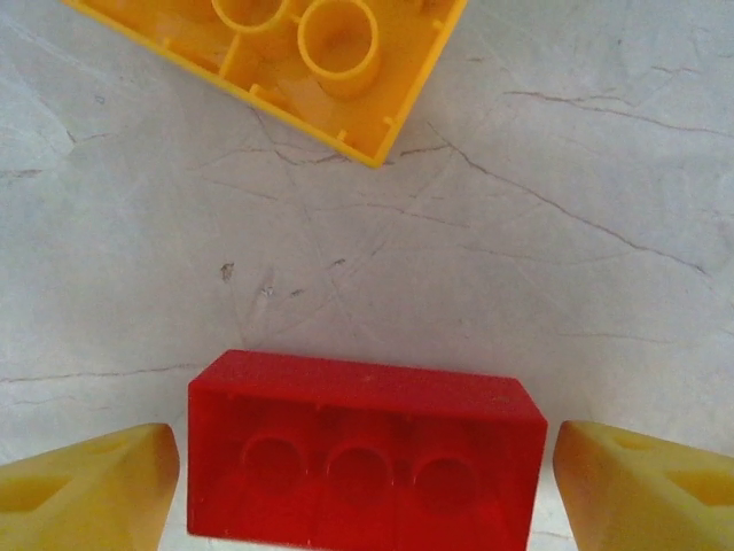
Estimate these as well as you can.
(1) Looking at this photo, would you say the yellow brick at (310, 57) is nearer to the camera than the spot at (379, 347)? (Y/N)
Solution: Y
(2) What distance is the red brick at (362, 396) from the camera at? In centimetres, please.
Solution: about 8.2 centimeters
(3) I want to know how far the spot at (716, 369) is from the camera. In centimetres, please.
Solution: about 9.6 centimeters
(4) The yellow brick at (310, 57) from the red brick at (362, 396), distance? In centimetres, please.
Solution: about 5.9 centimeters
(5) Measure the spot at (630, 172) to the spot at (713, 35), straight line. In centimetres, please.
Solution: about 2.9 centimeters
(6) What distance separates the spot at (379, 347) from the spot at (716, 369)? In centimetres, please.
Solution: about 7.3 centimeters
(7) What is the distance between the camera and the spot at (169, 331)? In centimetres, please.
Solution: about 10.5 centimeters
